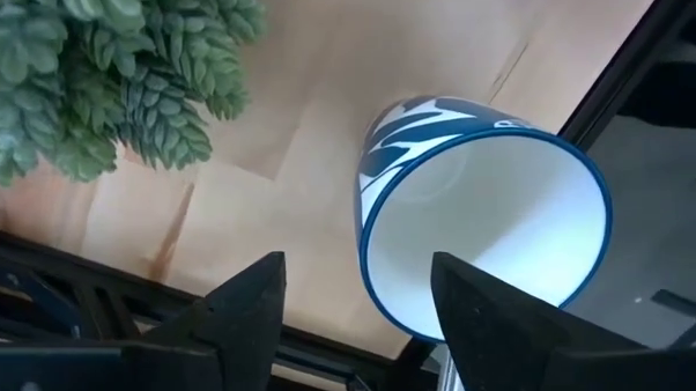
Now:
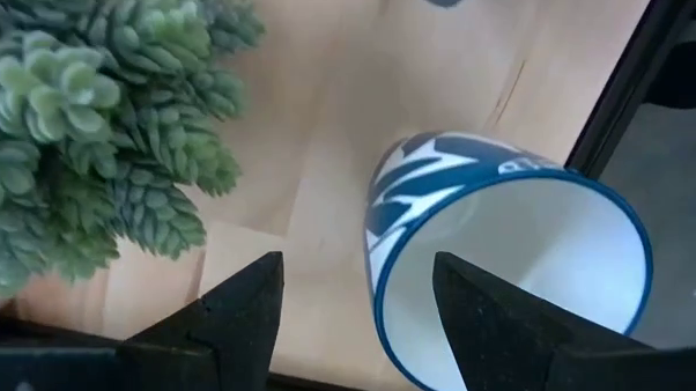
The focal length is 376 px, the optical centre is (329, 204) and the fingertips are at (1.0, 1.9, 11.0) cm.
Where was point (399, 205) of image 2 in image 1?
[398, 149]
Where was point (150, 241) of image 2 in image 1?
[159, 146]
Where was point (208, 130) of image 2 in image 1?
[228, 47]
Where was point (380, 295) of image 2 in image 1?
[366, 236]
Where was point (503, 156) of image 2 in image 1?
[499, 116]
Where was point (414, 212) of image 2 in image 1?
[411, 155]
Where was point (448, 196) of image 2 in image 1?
[446, 141]
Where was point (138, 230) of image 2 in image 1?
[148, 134]
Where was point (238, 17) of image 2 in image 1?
out of view
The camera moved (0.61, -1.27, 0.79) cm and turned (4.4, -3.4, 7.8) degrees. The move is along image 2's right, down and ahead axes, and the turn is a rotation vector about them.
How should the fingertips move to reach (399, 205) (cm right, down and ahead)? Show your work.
Same point in image 1: (398, 149)
Lens distortion: small
With the camera's turn undone = (398, 149) rotated by (-4.4, 3.4, -7.8) degrees = (414, 167)
Disparity in y = 167 - 205 = -38 px
Pixels from centre = 167 - 204 = -37 px
Depth = (focal length * move down - pixels from centre * move ahead) / disparity = (376 * (-1.27) - (-37) * 0.79) / (-38) = (-477.52 - (-29.23)) / (-38) = -448.29 / (-38) = 11.8 cm
Right of the camera = (x - centre x) * depth / focal length = (399 - 329) * 11.8 / 376 = 2.2 cm
Down from the camera = (y - centre y) * depth / focal length = (205 - 204) * 11.8 / 376 = 0.0 cm
Offset = (right, down, depth) - fingertips = (2.2, 0.0, 11.8) - (1.0, 1.9, 11.0) = (1.2, -1.9, 0.8) cm
Is that point where the fingertips would close? maybe
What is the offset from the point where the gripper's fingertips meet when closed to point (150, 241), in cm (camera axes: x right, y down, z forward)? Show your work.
Same point in image 1: (159, 146)
Lens distortion: small
With the camera's turn undone = (159, 146) rotated by (-4.4, 3.4, -7.8) degrees = (182, 198)
Disparity in y = 198 - 241 = -43 px
Pixels from centre = 198 - 204 = -6 px
Depth = (focal length * move down - pixels from centre * move ahead) / disparity = (376 * (-1.27) - (-6) * 0.79) / (-43) = (-477.52 - (-4.74)) / (-43) = -472.78 / (-43) = 11.0 cm
Right of the camera = (x - centre x) * depth / focal length = (150 - 329) * 11.0 / 376 = -5.2 cm
Down from the camera = (y - centre y) * depth / focal length = (241 - 204) * 11.0 / 376 = 1.1 cm
Offset = (right, down, depth) - fingertips = (-5.2, 1.1, 11.0) - (1.0, 1.9, 11.0) = (-6.2, -0.8, 0.0) cm
Is that point where the fingertips would close? no
